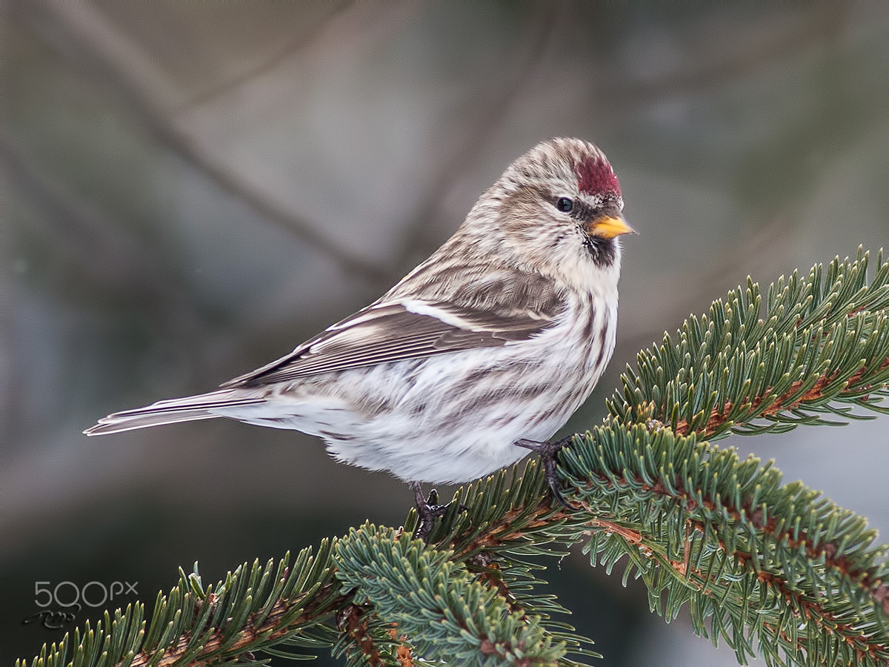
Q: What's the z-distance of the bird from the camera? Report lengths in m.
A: Depth: 0.252 m.
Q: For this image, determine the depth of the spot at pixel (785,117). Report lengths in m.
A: Its depth is about 0.319 m.
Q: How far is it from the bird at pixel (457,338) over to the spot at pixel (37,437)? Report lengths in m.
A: Somewhere around 0.120 m.
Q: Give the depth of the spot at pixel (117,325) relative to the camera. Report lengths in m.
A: Somewhere near 0.310 m.
